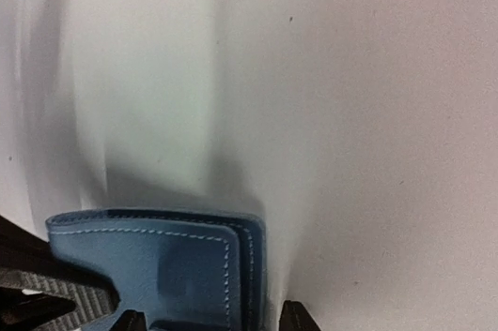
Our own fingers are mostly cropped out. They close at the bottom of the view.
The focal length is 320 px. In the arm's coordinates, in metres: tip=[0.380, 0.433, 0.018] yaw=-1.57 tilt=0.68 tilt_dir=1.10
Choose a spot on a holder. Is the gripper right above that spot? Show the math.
Holder: pixel (167, 267)
Where the gripper would land: (208, 321)
Gap right in the image ≈ -0.014 m
Gap up in the image ≈ 0.017 m
Image right, in the arm's axes = (cos(yaw), sin(yaw)) = (cos(-1.57), sin(-1.57)) = (0.001, -1.000)
Image up, in the arm's axes = (-sin(yaw), cos(yaw)) = (1.000, 0.001)
Move = gap right * image right + gap up * image up = -0.014 * (0.001, -1.000) + 0.017 * (1.000, 0.001) = (0.017, 0.014) m
Target = tip + move = (0.380, 0.433) + (0.017, 0.014) = (0.397, 0.447) m
Length of the move = sqrt(0.017^2 + 0.014^2) = 0.022 m
Lined up (within 0.02 m)? 0.022 >= 0.02, so no
